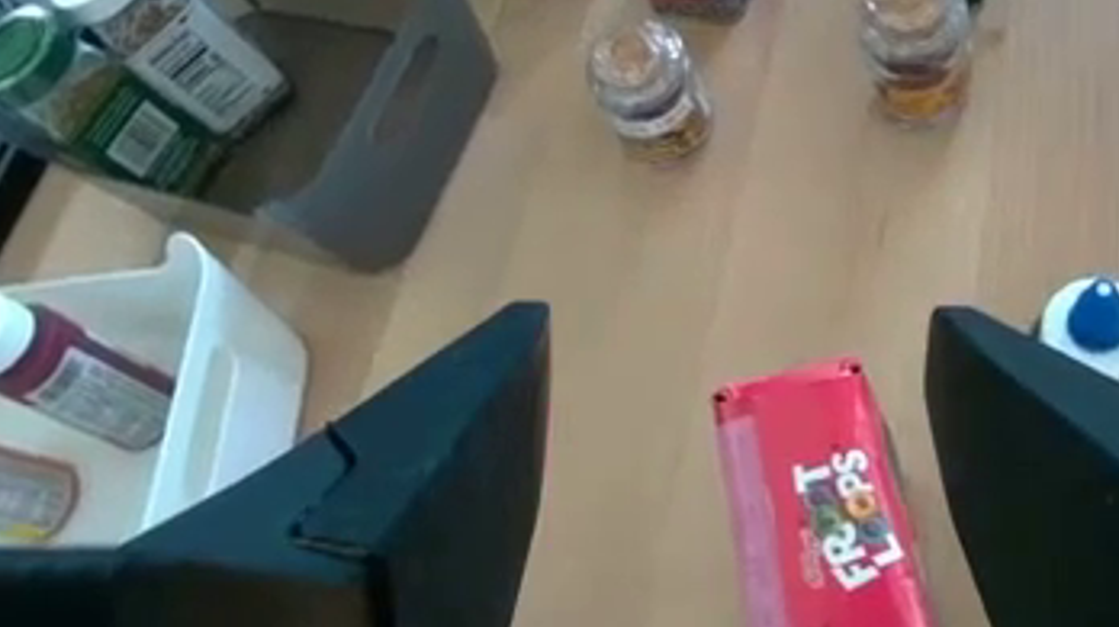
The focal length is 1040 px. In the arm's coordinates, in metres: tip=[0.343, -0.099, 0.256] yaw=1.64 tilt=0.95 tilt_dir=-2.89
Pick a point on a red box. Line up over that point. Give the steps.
Red box: pixel (818, 516)
Spot straight below the gripper: (851, 596)
Gap right in the image ≈ -0.006 m
Gap up in the image ≈ 0.017 m
Image right, in the arm's axes = (cos(yaw), sin(yaw)) = (cos(1.64), sin(1.64)) = (-0.069, 0.998)
Image up, in the arm's axes = (-sin(yaw), cos(yaw)) = (-0.998, -0.069)
Move = gap right × image right + gap up × image up = -0.006 × (-0.069, 0.998) + 0.017 × (-0.998, -0.069) = (-0.017, -0.007) m
Target = tip + move = (0.343, -0.099) + (-0.017, -0.007) = (0.326, -0.106) m
Distance to move = √((-0.017)² + (-0.007)²) = 0.018 m
Lined up before moving (within 0.02 m)? 0.018 < 0.02, so yes
